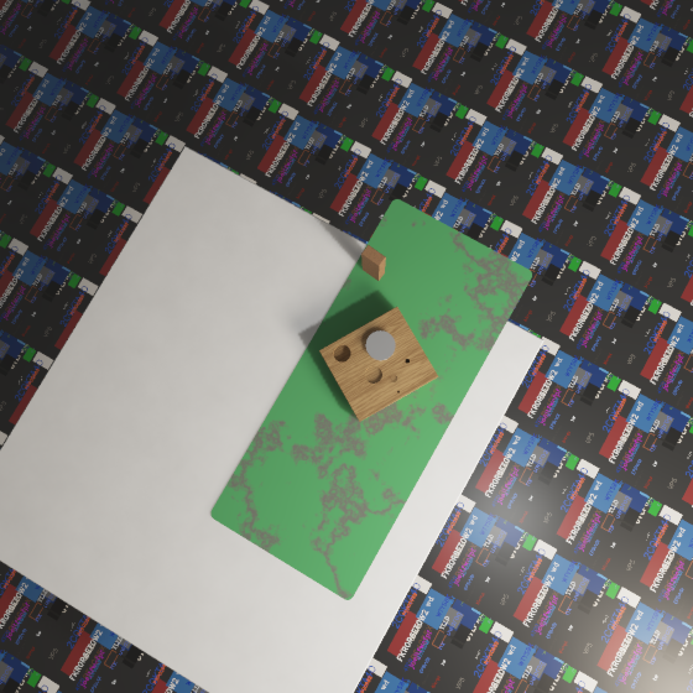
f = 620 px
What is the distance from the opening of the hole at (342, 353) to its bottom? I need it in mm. 12
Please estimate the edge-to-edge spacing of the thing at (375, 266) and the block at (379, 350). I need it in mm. 56
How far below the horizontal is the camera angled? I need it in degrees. 83
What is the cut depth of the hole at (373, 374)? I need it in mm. 5
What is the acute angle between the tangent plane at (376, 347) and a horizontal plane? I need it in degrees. 0
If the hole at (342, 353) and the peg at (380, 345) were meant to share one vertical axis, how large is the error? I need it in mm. 62
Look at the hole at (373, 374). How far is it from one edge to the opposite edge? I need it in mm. 27
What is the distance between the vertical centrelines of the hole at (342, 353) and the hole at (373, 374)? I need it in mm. 60
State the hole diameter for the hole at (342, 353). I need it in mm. 28
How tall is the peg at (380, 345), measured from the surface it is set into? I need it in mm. 8
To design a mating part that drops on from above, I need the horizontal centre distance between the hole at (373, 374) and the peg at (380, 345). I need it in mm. 47
